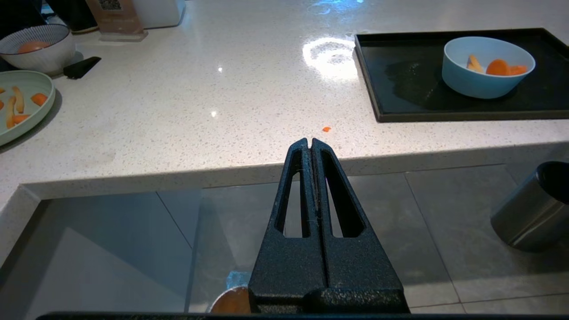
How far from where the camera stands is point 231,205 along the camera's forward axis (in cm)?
127.3

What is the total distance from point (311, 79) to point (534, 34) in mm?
454

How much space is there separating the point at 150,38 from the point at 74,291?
1.635 ft

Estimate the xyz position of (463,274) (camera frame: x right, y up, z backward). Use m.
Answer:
(0.665, -0.411, -1.068)

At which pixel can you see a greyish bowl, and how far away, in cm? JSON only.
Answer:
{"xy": [38, 51], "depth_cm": 47.4}

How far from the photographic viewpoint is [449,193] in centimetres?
129.9

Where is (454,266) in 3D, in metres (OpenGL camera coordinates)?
(0.643, -0.388, -1.091)

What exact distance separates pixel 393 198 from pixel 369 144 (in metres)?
0.98

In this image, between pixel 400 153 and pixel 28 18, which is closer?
pixel 400 153

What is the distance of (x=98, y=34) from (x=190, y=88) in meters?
0.33

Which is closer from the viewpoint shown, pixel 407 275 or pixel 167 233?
pixel 167 233

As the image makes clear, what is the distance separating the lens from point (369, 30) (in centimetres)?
61.9

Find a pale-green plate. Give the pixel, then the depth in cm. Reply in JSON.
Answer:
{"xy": [31, 84], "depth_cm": 48.6}

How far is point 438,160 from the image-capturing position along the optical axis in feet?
1.30

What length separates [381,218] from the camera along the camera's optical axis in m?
1.23

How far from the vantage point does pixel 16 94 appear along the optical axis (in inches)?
18.87

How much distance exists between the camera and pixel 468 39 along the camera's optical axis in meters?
0.47

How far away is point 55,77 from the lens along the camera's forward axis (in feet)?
1.72

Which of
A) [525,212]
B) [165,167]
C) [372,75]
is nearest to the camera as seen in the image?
[165,167]

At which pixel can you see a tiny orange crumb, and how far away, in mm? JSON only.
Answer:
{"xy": [326, 129], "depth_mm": 415}
